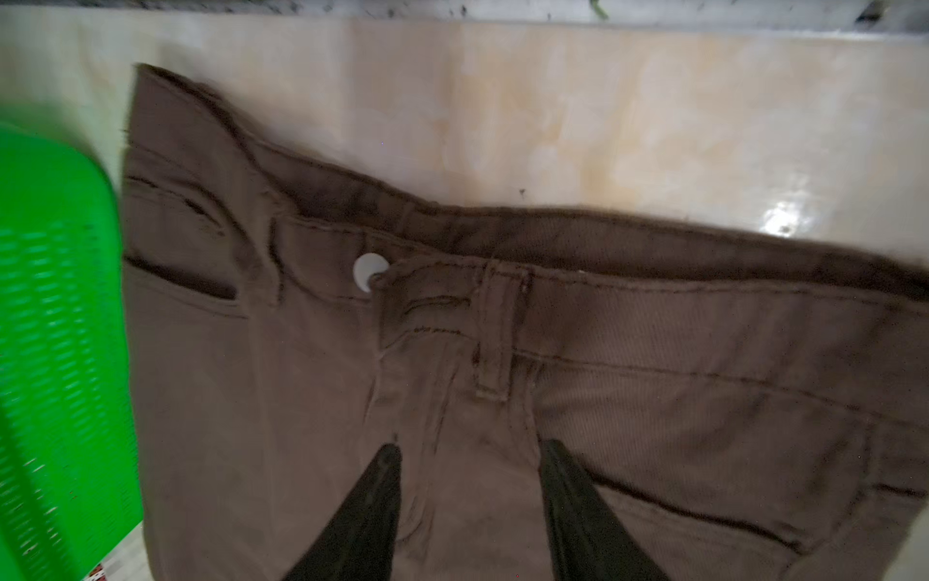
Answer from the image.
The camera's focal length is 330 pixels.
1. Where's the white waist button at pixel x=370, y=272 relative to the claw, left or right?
left
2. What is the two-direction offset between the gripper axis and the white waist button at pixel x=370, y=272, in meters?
left: 0.044; up: 0.027
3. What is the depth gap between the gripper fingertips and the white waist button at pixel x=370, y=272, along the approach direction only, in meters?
0.073
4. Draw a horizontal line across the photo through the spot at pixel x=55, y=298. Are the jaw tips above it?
no
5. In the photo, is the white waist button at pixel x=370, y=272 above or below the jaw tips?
above
